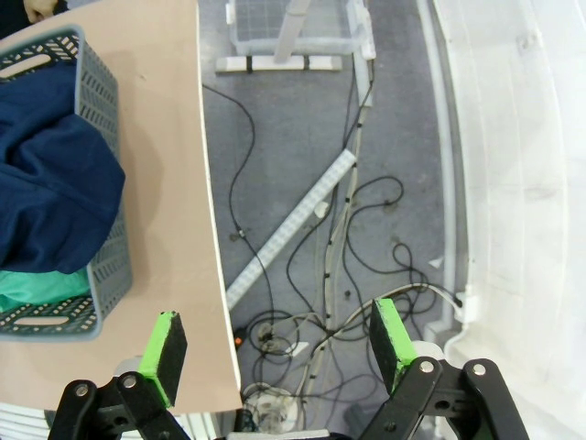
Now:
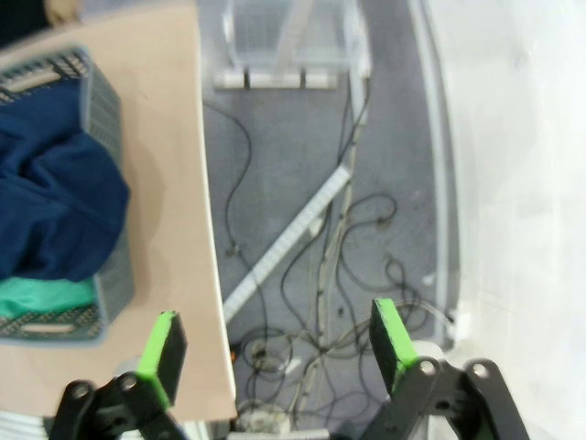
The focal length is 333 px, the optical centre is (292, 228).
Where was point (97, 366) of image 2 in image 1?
[94, 359]
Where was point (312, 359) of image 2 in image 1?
[319, 342]
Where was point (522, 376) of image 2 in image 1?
[530, 362]
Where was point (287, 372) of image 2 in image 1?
[294, 355]
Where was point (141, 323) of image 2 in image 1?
[141, 313]
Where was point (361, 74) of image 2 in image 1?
[365, 56]
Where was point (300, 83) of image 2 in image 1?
[304, 65]
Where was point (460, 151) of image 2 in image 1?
[467, 133]
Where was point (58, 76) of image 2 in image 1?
[48, 58]
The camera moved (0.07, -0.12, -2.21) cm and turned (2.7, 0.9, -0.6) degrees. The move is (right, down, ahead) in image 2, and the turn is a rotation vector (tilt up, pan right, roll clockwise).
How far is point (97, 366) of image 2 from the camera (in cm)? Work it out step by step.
Same point in image 1: (94, 359)
Lens distortion: too large to triangulate
Depth ~ 39.3 cm
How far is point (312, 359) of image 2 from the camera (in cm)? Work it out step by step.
Same point in image 1: (319, 342)
Lens distortion: too large to triangulate
Depth ~ 137.3 cm
